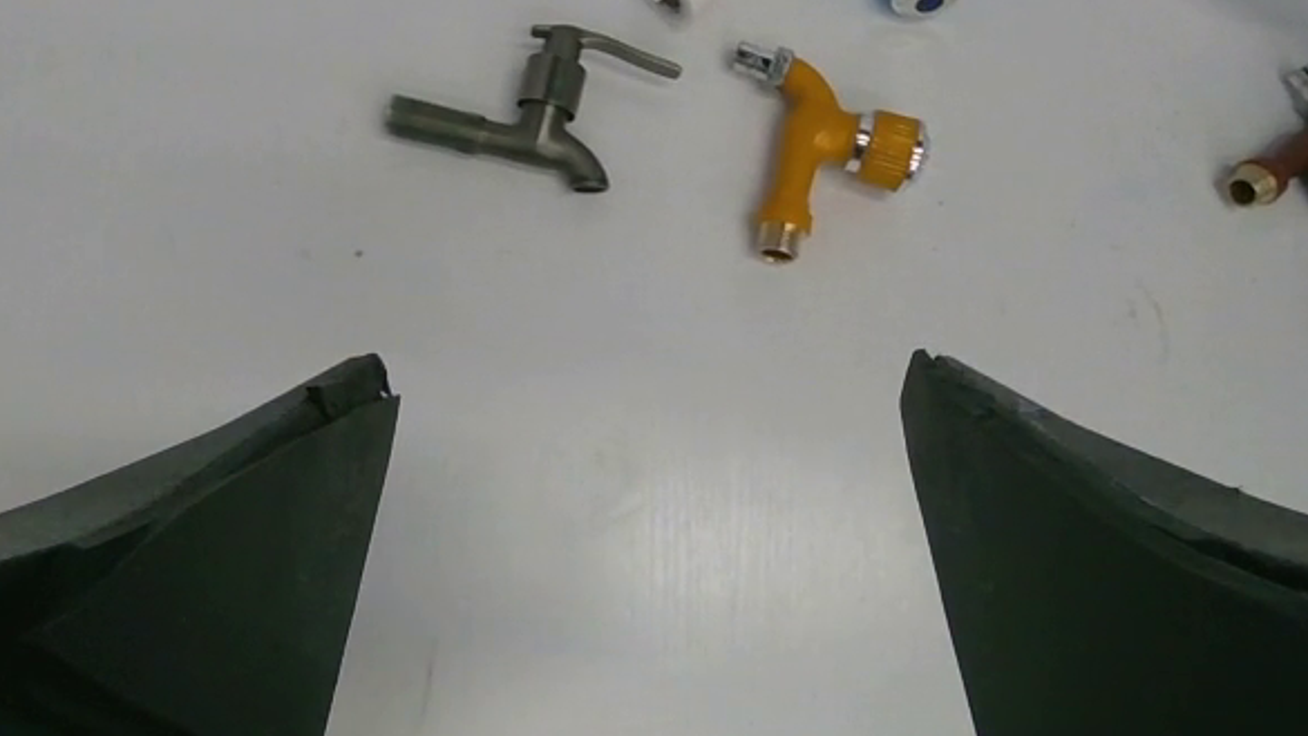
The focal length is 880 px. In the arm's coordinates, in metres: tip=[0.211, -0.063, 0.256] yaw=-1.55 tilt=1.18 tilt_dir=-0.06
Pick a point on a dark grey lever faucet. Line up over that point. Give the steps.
Dark grey lever faucet: pixel (537, 137)
Going straight down, the gripper lands at: (554, 470)
Gap right in the picture ≈ -0.014 m
Gap up in the picture ≈ 0.149 m
Picture right, in the arm's axes = (cos(yaw), sin(yaw)) = (cos(-1.55), sin(-1.55)) = (0.021, -1.000)
Picture up, in the arm's axes = (-sin(yaw), cos(yaw)) = (1.000, 0.021)
Move = gap right × picture right + gap up × picture up = -0.014 × (0.021, -1.000) + 0.149 × (1.000, 0.021) = (0.149, 0.017) m
Target = tip + move = (0.211, -0.063) + (0.149, 0.017) = (0.360, -0.046) m
Distance to move = √(0.149² + 0.017²) = 0.150 m
Already lined up (within 0.02 m)? 0.150 ≥ 0.02, so no
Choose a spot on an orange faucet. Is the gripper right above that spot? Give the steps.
Orange faucet: pixel (882, 146)
Going straight down, the gripper lands at: (554, 470)
Gap right in the picture ≈ 0.150 m
Gap up in the picture ≈ 0.152 m
Picture right, in the arm's axes = (cos(yaw), sin(yaw)) = (cos(-1.55), sin(-1.55)) = (0.021, -1.000)
Picture up, in the arm's axes = (-sin(yaw), cos(yaw)) = (1.000, 0.021)
Move = gap right × picture right + gap up × picture up = 0.150 × (0.021, -1.000) + 0.152 × (1.000, 0.021) = (0.155, -0.147) m
Target = tip + move = (0.211, -0.063) + (0.155, -0.147) = (0.366, -0.210) m
Distance to move = √(0.155² + (-0.147)²) = 0.214 m
Lined up (within 0.02 m)? 0.214 ≥ 0.02, so no
